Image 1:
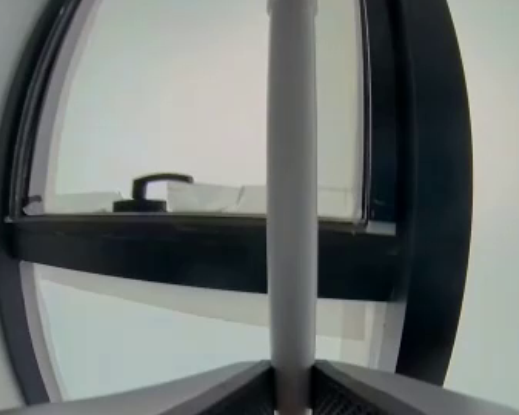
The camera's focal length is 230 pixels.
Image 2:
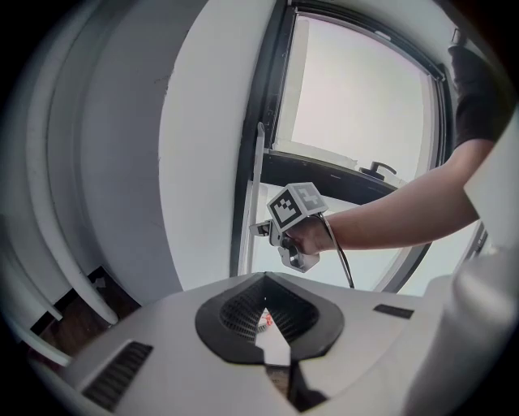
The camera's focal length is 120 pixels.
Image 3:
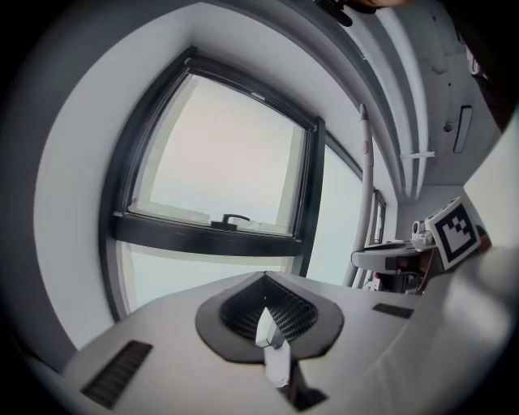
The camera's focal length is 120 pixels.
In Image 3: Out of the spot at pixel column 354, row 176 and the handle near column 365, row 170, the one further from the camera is the spot at pixel column 354, row 176.
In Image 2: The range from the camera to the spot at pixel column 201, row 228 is 208 millimetres.
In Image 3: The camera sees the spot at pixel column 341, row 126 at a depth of 700 millimetres.
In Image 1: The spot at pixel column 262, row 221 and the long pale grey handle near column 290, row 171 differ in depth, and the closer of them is the long pale grey handle near column 290, row 171.
